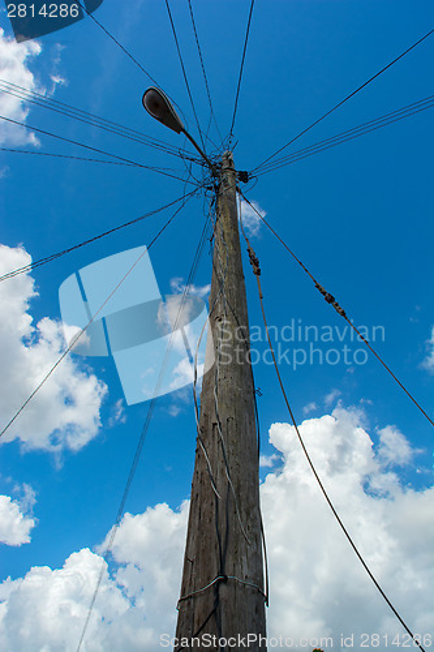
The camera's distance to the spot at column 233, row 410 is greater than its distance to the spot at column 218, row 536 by 70 centimetres.
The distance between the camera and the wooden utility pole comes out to 366 centimetres.
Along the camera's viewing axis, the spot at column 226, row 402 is 408 centimetres out.
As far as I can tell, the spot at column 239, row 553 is 327 centimetres from the camera.
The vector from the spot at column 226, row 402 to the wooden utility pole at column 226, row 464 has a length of 63 centimetres.
